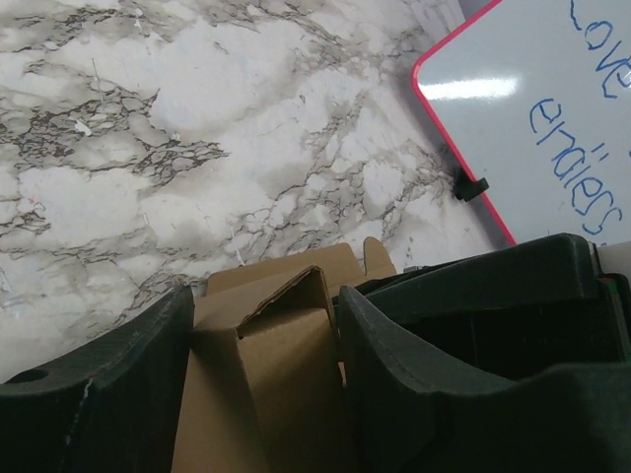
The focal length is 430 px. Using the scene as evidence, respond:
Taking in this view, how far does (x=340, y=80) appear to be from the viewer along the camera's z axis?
0.401 metres

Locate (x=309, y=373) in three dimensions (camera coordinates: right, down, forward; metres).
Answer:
(-0.002, 0.043, 0.132)

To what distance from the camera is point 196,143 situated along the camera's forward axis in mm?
267

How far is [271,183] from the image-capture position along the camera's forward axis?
30.4 centimetres

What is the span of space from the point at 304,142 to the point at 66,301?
8.34 inches

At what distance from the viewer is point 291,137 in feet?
1.087

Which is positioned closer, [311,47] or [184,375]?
[184,375]

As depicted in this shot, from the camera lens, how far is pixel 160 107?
0.254 metres

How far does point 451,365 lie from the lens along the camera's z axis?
82 mm

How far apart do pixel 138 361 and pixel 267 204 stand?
215mm

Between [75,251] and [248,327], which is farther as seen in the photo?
[75,251]

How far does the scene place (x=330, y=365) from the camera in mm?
137

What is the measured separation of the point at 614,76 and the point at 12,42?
1.808ft

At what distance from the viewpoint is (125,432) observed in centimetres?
8.0

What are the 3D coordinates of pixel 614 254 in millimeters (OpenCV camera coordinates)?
(101, 6, 150)

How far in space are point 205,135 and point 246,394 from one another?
19.5 centimetres

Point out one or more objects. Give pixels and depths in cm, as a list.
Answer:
- folded side wall (259, 384): 12.2 cm

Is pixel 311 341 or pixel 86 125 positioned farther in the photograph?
pixel 86 125
